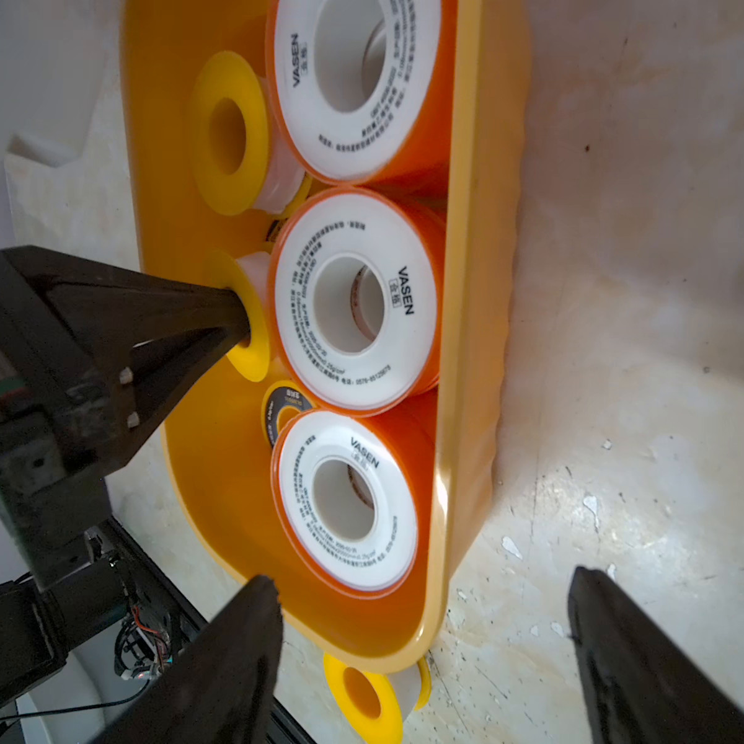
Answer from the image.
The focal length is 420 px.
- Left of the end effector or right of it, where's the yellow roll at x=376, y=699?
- left
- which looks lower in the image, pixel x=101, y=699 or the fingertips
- pixel x=101, y=699
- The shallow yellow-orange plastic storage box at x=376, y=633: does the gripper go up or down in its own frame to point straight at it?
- down
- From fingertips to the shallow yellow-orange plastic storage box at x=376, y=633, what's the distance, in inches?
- about 3.0 inches
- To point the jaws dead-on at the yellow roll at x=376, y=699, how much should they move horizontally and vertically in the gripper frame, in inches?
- left by 1.1 inches; down by 6.7 inches
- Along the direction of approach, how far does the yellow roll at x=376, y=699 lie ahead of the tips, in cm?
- about 6.5 centimetres
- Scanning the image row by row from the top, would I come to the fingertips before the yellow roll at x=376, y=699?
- yes
